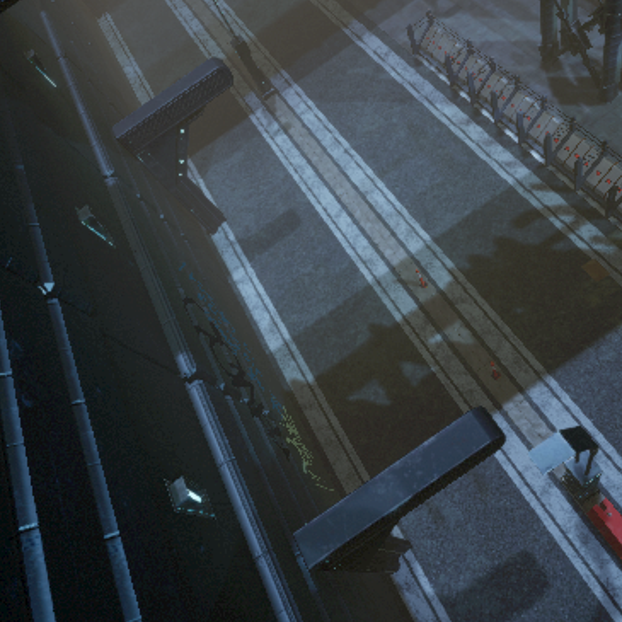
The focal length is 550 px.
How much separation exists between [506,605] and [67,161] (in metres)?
12.8

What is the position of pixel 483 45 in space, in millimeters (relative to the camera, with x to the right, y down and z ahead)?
(6012, -9237, 18119)

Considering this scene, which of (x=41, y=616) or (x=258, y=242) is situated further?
(x=258, y=242)

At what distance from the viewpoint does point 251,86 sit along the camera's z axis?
72.1ft

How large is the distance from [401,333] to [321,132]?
8590 millimetres

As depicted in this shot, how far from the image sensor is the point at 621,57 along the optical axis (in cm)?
1400

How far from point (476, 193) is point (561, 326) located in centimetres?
485

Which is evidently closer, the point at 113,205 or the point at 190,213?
the point at 113,205

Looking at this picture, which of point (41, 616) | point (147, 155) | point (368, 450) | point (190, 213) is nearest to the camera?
point (41, 616)

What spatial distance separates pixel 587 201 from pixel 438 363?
6.07 metres

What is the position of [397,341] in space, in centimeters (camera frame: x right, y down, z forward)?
(243, 81, 1479)

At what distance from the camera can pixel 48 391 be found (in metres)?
5.59

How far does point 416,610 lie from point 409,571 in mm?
767

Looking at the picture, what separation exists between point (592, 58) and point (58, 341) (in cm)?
1729

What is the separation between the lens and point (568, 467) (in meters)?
9.69

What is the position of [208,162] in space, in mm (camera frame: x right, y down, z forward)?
(-3801, -5684, 20909)

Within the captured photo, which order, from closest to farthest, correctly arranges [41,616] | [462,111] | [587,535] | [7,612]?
[7,612] < [41,616] < [587,535] < [462,111]

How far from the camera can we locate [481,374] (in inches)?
532

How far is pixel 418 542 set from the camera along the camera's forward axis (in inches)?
493

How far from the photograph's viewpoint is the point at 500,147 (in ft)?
52.9

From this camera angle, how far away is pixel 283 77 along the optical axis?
21413 mm

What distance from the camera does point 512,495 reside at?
39.8 feet
